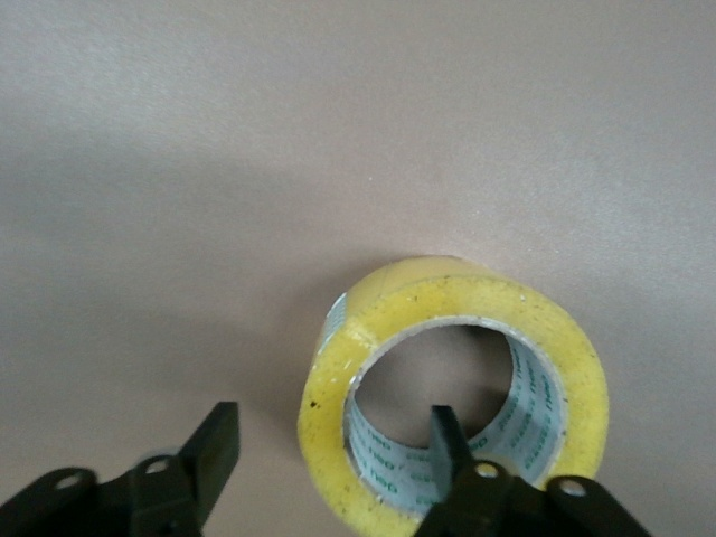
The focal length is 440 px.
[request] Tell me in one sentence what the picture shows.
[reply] A roll of yellowish tape lies on a plain greyish surface, with two black gripper fingers reaching in from the bottom edge and one of them overlapping the roll.
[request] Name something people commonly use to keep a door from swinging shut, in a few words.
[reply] A doorstop.
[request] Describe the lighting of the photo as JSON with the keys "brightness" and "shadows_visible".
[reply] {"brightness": "dim", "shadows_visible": true}
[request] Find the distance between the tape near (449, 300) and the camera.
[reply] 13.9 cm
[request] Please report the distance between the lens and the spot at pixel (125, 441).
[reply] 20.1 cm
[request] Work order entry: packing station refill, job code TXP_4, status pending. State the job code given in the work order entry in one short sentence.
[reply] The job code is TXP_4.
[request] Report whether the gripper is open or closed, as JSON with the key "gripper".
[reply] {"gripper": "open"}
